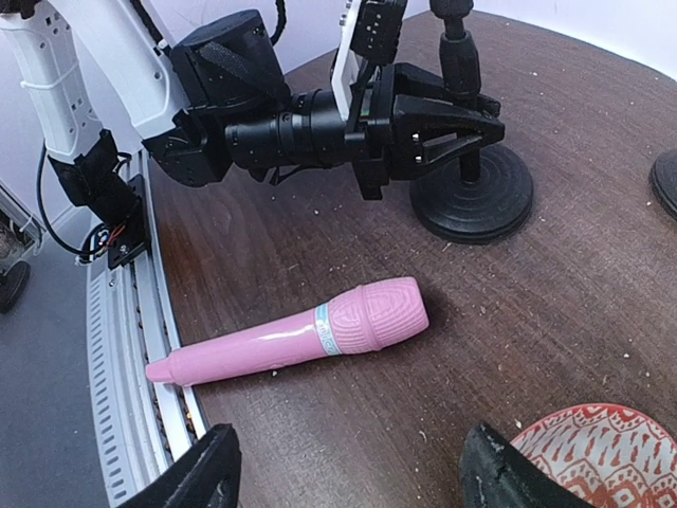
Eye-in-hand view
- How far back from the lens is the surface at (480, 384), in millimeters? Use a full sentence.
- From the viewpoint of this photo, the surface at (480, 384) is 209 millimeters away.
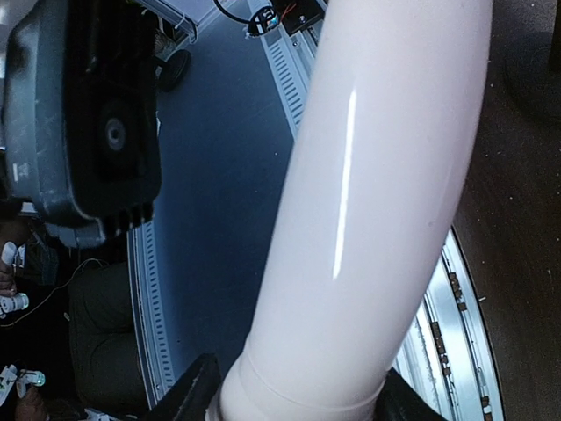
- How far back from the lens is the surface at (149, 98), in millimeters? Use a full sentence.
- From the viewpoint of this photo, the surface at (149, 98) is 63 millimeters away.
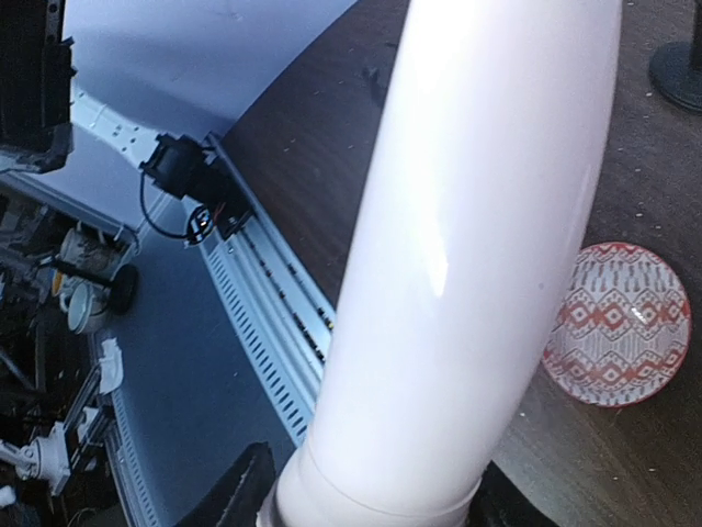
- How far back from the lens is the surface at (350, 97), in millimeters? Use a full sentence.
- From the viewpoint of this photo, the surface at (350, 97) is 522 millimeters away.
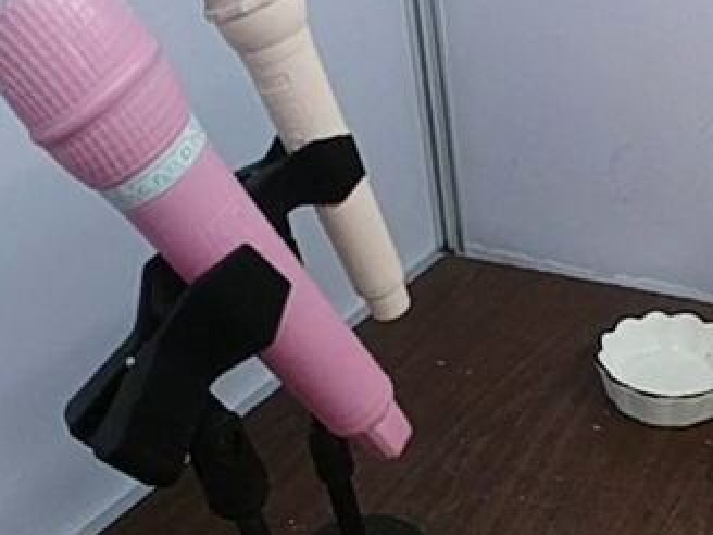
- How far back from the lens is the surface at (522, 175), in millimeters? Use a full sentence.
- From the viewpoint of this photo, the surface at (522, 175) is 918 millimeters away.
